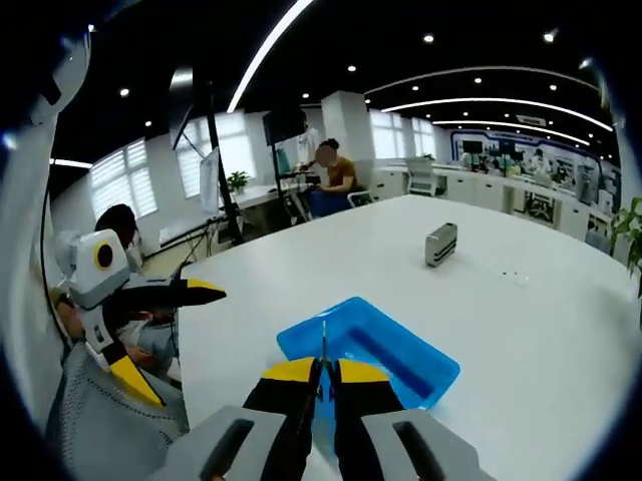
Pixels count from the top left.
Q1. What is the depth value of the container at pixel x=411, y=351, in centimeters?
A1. 19.9 centimeters

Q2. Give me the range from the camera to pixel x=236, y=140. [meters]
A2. 3.518 meters

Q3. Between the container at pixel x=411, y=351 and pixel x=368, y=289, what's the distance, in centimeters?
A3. 18.3 centimeters

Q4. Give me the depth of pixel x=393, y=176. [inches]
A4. 114.4 inches

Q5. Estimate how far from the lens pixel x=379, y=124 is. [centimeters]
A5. 444.3 centimeters

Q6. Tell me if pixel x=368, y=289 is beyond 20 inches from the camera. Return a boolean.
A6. false

